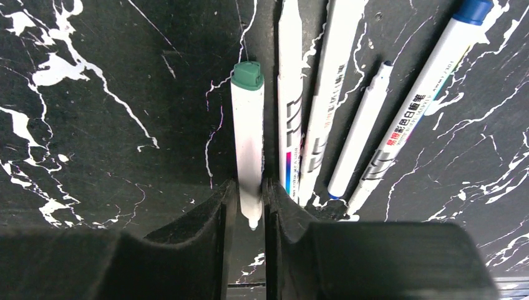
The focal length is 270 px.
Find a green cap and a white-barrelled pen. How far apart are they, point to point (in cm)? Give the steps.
Green cap: at (247, 78), depth: about 10.1 cm
White-barrelled pen: at (289, 78), depth: about 10.6 cm
Gap in the image plane: about 1.6 cm
Depth gap = 10.6 - 10.1 = 0.5 cm
Distance = sqrt(gap in the image plane^2 + depth gap^2) = sqrt(1.6^2 + 0.5^2) = 1.7 cm
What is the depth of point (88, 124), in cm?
11.4
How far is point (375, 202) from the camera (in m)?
0.186
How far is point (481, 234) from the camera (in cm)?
24.6
